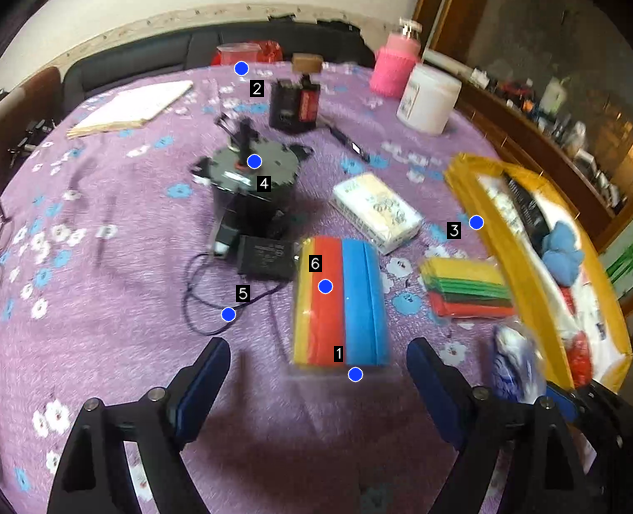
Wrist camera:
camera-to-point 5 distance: 14.1 cm
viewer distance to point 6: 13.9 cm
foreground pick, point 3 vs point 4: point 4
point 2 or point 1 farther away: point 2
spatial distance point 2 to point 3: 55.6 cm
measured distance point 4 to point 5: 9.3 cm
